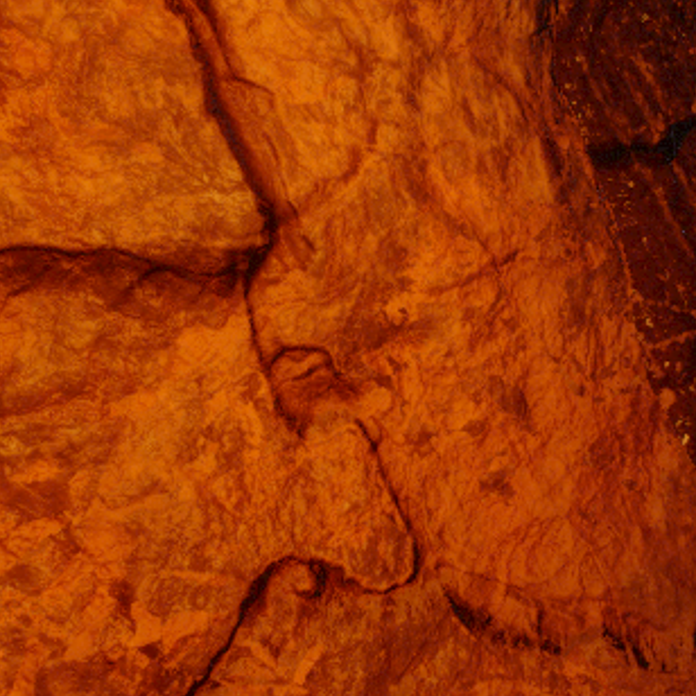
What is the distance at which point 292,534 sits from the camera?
1.62 meters

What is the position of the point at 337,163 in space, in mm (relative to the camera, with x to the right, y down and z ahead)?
(-24, -422, 1596)

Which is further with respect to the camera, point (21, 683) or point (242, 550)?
point (242, 550)

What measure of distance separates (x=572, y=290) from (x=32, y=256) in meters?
1.35

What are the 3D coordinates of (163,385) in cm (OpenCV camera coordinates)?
(-37, 7, 148)

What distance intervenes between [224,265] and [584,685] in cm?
137

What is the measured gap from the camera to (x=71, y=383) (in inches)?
55.4

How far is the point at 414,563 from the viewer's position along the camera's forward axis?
1.76 metres

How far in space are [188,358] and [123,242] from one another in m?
0.27

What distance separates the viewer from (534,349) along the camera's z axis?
6.18 ft

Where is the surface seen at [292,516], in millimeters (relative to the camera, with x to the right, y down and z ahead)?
(-121, 355, 1619)

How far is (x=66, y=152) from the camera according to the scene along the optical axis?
1.41 m

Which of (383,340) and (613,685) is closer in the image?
(383,340)

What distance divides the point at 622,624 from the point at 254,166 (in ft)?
4.88

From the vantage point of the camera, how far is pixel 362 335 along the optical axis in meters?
1.66

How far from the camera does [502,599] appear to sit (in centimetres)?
187

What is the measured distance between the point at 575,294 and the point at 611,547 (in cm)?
67

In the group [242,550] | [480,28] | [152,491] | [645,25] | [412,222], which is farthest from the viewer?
[645,25]

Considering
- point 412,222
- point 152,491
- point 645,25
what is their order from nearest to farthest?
point 152,491
point 412,222
point 645,25

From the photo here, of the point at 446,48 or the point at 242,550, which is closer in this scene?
the point at 242,550

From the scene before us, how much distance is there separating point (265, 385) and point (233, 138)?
536 millimetres

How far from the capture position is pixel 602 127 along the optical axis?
2.11 m

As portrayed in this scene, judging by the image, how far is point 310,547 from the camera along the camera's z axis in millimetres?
1637
